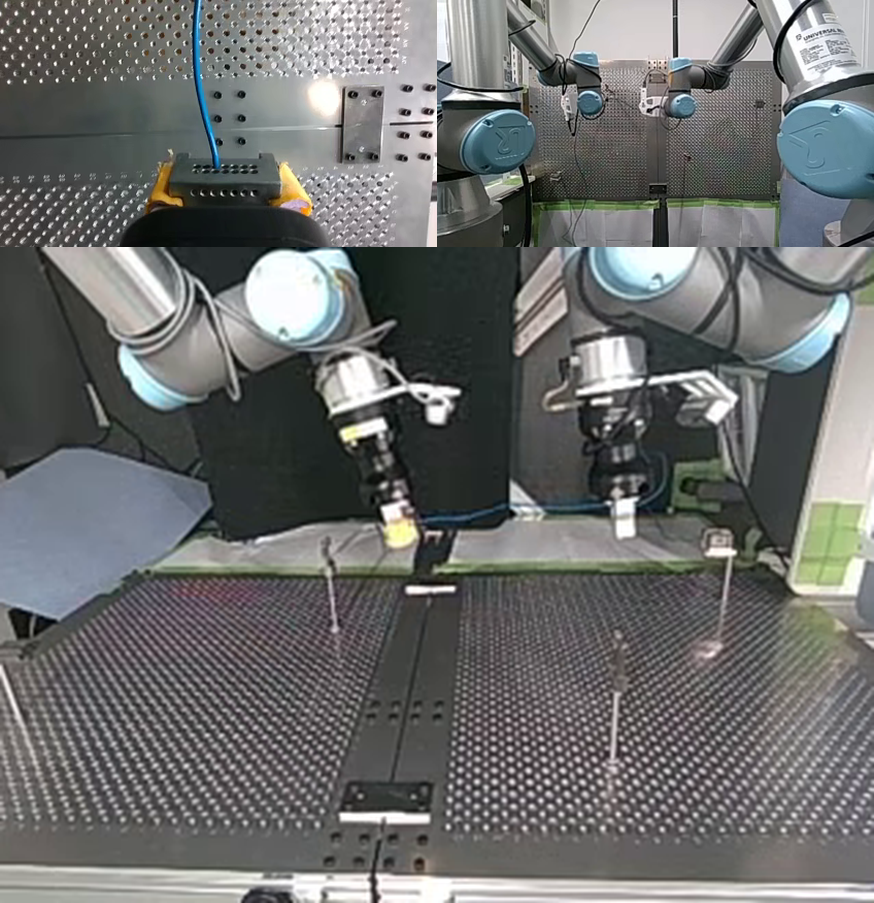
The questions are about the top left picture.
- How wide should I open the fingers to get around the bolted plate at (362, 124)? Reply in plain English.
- Somewhere near 2.0 in.
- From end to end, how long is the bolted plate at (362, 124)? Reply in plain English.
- Estimated 3.9 in.
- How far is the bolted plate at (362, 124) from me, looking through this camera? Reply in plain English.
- The camera is 15.7 in from the bolted plate at (362, 124).
